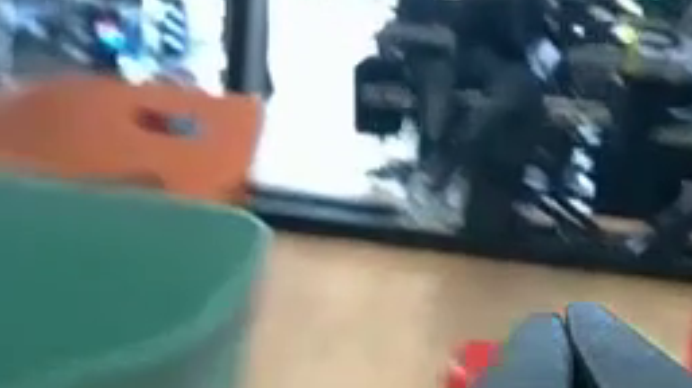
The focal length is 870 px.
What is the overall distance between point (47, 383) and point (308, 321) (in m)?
0.326

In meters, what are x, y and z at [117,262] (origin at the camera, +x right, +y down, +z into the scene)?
(-0.113, 0.035, 0.461)

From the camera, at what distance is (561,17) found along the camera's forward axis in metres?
0.647

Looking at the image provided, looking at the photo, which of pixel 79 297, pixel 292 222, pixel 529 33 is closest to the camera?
pixel 79 297

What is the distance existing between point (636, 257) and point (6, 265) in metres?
0.495

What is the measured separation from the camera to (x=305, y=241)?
752 mm

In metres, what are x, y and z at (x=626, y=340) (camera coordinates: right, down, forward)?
(0.030, 0.016, 0.090)

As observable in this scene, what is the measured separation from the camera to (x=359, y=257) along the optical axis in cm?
72.5

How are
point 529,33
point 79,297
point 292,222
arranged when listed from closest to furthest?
point 79,297 < point 529,33 < point 292,222

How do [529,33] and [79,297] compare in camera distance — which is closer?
[79,297]

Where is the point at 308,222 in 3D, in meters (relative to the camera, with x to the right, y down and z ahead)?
(-0.029, 0.025, 0.776)

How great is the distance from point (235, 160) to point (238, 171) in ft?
0.037

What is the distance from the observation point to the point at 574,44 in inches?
25.95

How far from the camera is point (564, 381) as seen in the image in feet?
0.264

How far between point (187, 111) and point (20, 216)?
0.287 metres

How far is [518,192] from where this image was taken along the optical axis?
75.2cm

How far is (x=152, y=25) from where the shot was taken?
4009 millimetres

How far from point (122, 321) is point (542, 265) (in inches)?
15.29

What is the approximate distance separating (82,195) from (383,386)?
0.201 m

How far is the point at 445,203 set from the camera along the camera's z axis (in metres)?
0.802

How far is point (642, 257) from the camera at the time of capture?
729 mm

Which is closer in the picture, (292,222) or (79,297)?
(79,297)
